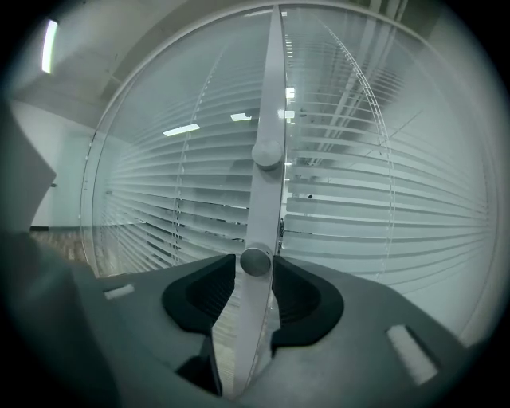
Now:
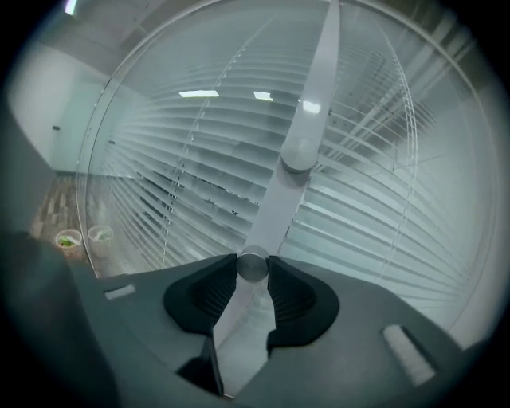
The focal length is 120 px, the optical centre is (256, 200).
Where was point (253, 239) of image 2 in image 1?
[251, 238]
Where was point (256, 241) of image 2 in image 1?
[255, 239]
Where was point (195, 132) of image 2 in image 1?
[185, 163]
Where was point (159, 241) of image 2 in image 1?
hidden
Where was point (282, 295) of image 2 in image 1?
on the gripper
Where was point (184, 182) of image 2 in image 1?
[183, 208]
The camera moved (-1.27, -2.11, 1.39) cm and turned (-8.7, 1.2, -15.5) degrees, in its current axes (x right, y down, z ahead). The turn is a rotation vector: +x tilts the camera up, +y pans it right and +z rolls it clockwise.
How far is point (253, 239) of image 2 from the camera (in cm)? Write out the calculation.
Same point in image 1: (251, 238)
Lens distortion: small
With the camera's turn undone = (251, 238) rotated by (8.7, -1.2, 15.5) degrees = (241, 216)
Parallax in y = 216 − 239 = -23 px
Pixels from centre = 216 − 200 = 16 px
Depth = (focal length × move down − pixels from centre × move ahead) ÷ parallax = (120 × (-2.11) − 16 × 1.39) ÷ (-23) = (-253.2 − 22.24) ÷ (-23) = -275.44 ÷ (-23) = 12.0 cm
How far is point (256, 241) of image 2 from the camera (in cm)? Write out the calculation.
Same point in image 1: (255, 239)
Lens distortion: small
With the camera's turn undone = (255, 239) rotated by (8.7, -1.2, 15.5) degrees = (245, 218)
Parallax in y = 218 − 241 = -23 px
Pixels from centre = 218 − 200 = 18 px
Depth = (focal length × move down − pixels from centre × move ahead) ÷ parallax = (120 × (-2.11) − 18 × 1.39) ÷ (-23) = (-253.2 − 25.02) ÷ (-23) = -278.22 ÷ (-23) = 12.1 cm
